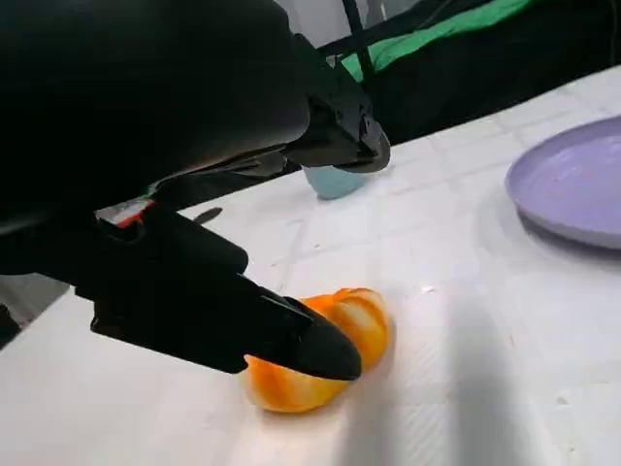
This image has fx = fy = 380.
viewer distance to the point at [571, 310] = 22.1 cm
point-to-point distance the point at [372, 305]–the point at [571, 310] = 11.6 cm
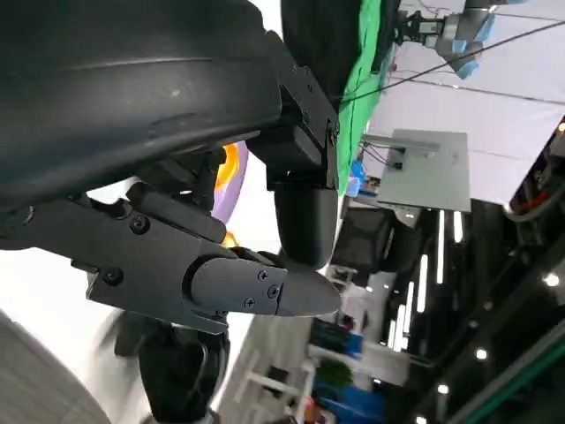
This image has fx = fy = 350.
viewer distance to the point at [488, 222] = 503.6 cm
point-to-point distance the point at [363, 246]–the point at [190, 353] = 228.3 cm
